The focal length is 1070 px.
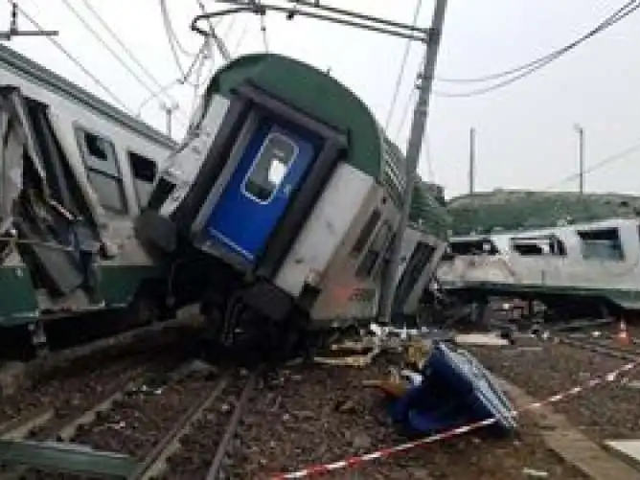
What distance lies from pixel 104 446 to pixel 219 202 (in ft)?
15.9

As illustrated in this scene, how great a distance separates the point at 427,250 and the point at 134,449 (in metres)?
14.1

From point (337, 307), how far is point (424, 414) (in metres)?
4.05

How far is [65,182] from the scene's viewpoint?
10387 millimetres

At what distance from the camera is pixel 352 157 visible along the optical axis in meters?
11.9

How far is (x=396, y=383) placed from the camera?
403 inches

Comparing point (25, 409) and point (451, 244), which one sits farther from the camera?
point (451, 244)

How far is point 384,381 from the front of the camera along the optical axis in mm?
10905

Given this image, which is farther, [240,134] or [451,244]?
[451,244]

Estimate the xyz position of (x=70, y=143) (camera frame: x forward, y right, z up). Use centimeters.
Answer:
(1069, -249, 97)

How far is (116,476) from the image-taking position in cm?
619

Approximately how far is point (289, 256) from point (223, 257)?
76cm

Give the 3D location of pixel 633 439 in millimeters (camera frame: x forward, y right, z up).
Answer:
(9214, 2705, -1718)

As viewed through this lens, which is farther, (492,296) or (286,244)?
(492,296)

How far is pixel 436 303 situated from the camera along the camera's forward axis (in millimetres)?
27057

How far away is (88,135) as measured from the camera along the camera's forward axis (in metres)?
11.7

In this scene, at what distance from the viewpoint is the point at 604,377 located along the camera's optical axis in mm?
14306

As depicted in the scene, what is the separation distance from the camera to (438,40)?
695 inches

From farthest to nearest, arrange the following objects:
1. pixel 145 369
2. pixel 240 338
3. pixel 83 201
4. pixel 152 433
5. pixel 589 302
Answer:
pixel 589 302
pixel 240 338
pixel 145 369
pixel 83 201
pixel 152 433

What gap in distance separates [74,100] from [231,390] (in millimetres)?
3610

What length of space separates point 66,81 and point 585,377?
773 centimetres

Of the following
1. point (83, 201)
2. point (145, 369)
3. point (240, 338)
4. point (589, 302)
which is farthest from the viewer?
point (589, 302)

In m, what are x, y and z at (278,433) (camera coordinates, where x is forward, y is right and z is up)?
(8.91, -0.35, -1.61)
